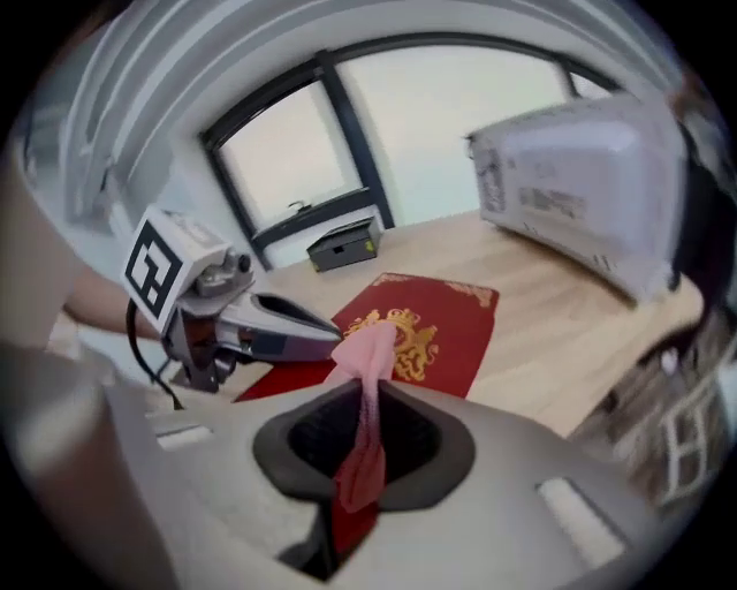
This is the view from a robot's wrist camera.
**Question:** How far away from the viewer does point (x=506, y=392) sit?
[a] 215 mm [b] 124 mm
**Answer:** b

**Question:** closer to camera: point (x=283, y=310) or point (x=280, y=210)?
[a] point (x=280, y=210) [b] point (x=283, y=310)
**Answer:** b

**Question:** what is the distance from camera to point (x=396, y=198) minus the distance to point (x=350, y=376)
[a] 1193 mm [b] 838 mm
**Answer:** b

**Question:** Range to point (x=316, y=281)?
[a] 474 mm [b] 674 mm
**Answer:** a

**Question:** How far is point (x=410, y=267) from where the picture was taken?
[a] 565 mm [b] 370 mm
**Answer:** b

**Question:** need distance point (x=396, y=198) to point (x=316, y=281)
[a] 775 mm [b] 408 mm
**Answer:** a

